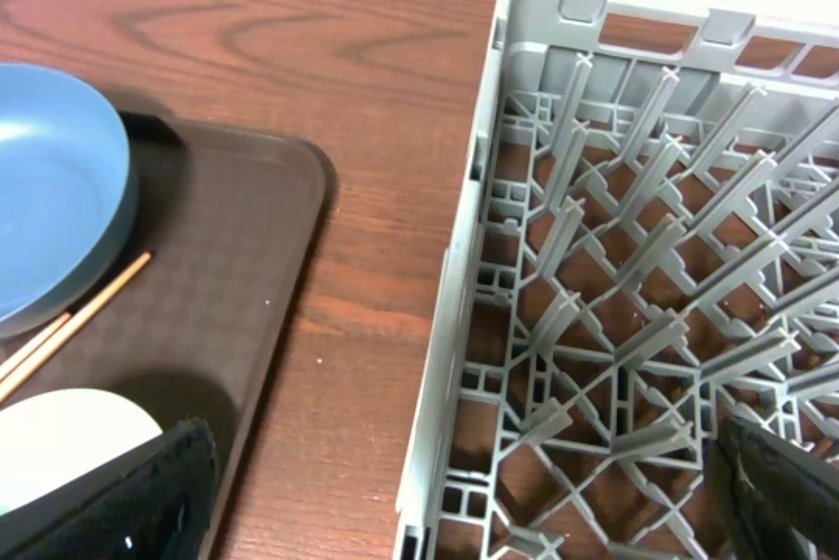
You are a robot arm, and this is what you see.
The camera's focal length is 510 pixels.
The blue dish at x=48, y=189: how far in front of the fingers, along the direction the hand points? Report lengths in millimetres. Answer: around 271 millimetres
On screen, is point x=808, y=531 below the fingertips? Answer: yes
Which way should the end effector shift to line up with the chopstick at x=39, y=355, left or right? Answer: left
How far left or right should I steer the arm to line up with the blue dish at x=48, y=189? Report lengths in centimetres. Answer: left 28.6 centimetres
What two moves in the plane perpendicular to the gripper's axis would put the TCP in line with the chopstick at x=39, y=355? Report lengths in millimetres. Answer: left 250 millimetres, down 96 millimetres
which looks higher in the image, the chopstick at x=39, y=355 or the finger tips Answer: the chopstick at x=39, y=355
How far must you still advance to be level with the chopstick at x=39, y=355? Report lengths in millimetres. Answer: around 180 millimetres
